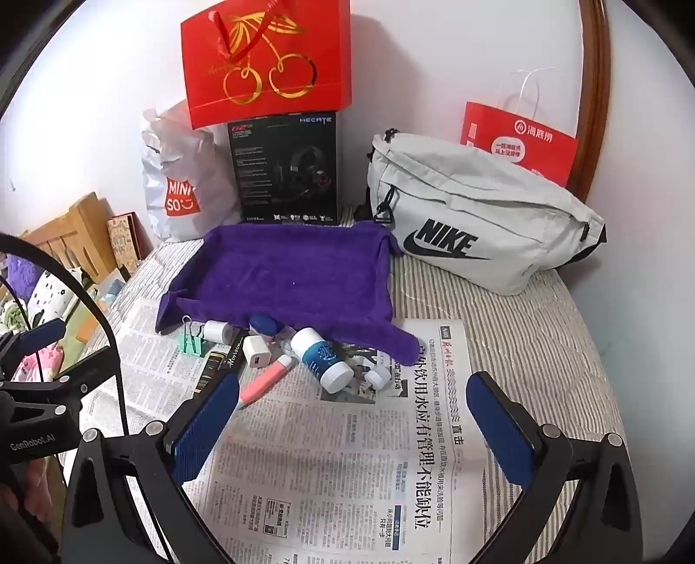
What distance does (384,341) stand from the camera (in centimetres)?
30.7

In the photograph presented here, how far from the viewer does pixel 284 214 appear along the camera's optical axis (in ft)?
1.707

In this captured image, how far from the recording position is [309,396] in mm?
278

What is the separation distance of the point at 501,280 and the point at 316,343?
291mm

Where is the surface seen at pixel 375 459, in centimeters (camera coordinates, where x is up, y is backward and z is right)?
(-15.7, -22.3, 2.1)

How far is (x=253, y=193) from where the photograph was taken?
487 millimetres

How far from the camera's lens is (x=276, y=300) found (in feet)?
1.230

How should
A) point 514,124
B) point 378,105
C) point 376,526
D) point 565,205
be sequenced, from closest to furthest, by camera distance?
point 376,526
point 565,205
point 514,124
point 378,105

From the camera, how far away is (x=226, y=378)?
3.76 inches

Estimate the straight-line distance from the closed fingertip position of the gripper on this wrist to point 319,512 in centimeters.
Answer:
17.5

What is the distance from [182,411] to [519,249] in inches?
15.74

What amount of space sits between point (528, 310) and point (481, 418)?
0.363 meters

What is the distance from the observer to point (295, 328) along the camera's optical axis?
1.058ft

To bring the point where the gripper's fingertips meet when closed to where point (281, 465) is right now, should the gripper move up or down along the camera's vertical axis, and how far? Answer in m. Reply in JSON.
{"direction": "down", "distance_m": 0.128}

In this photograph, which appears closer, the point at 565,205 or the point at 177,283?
the point at 565,205

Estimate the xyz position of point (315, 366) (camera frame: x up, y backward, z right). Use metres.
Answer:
(-0.074, -0.274, -0.041)

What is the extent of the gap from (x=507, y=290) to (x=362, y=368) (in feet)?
0.867

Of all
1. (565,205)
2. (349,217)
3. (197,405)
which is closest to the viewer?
(197,405)

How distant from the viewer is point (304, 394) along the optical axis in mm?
279

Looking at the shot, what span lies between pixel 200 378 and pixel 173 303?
12.7cm

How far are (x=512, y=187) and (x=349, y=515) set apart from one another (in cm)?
47.1

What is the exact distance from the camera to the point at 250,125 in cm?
38.4

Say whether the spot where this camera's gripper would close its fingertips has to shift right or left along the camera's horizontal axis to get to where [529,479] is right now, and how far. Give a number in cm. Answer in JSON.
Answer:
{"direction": "right", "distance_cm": 5.1}

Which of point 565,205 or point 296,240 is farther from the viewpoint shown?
point 296,240

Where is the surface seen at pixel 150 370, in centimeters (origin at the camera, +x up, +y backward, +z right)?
(-10.3, -28.2, -28.2)

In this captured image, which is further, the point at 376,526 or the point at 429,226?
the point at 429,226

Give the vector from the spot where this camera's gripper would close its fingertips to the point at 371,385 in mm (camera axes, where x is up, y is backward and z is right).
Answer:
(-63, -159, 18)
